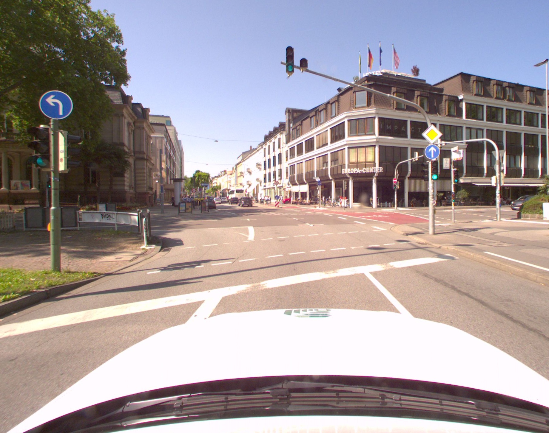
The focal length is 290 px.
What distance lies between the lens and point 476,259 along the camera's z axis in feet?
22.5

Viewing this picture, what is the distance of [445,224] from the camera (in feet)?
48.6

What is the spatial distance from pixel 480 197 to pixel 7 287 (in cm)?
4576

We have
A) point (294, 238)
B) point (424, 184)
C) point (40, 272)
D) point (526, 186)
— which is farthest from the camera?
point (526, 186)

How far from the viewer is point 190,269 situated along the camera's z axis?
696 cm

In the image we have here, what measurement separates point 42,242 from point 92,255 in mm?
2860

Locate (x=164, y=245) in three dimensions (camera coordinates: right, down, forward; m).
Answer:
(-3.83, 0.98, 10.82)

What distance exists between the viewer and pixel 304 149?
47.1 meters

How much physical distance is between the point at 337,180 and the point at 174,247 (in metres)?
30.3

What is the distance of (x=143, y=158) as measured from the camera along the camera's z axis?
41.0 metres

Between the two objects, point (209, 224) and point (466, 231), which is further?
point (209, 224)

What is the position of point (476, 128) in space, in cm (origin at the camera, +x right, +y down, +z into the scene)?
(2769, -1188, 3627)

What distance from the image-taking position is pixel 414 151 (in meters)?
33.7

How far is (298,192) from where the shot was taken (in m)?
60.2

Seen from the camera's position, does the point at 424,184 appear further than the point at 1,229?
Yes

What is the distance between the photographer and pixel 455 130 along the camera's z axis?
36843mm

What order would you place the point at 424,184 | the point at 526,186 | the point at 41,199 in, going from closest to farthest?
the point at 41,199
the point at 424,184
the point at 526,186

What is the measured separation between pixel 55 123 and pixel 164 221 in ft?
42.5

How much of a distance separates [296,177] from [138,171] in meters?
24.5

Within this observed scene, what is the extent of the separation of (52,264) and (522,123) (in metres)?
54.0

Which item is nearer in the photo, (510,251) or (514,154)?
(510,251)

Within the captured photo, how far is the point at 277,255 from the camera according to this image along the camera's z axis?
8.00m

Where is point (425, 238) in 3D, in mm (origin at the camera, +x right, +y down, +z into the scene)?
(5538, 794, 10083)
